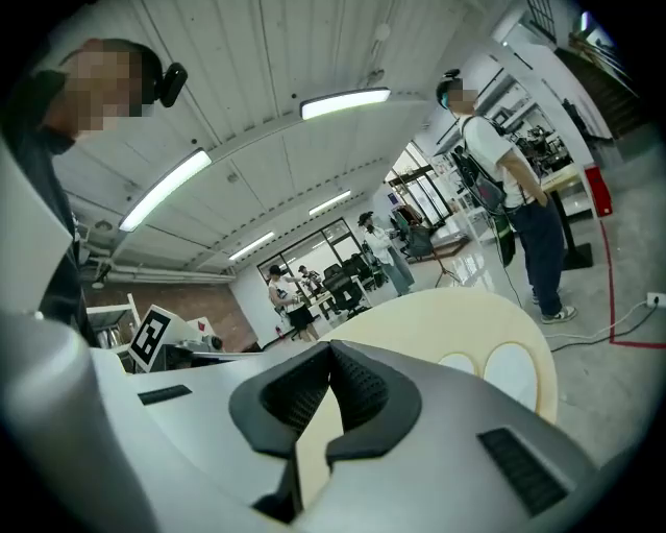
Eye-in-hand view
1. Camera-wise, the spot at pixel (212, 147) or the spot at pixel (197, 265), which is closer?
The spot at pixel (212, 147)
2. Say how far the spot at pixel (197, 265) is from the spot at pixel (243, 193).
About 2.10 metres
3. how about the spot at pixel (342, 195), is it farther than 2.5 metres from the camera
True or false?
True
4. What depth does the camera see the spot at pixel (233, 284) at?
About 4.46 metres
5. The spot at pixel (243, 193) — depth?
About 2.23 metres
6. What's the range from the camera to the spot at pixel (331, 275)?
About 2.67 metres
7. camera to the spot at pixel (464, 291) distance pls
About 0.49 metres
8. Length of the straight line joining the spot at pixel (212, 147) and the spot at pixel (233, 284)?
About 4.16 metres
